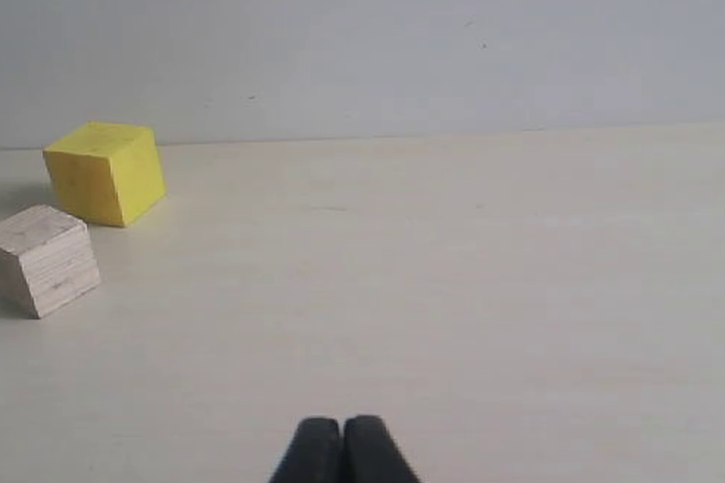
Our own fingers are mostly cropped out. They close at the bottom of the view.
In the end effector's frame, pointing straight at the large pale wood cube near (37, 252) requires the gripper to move down.
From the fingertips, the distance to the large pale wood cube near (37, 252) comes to 386 millimeters.
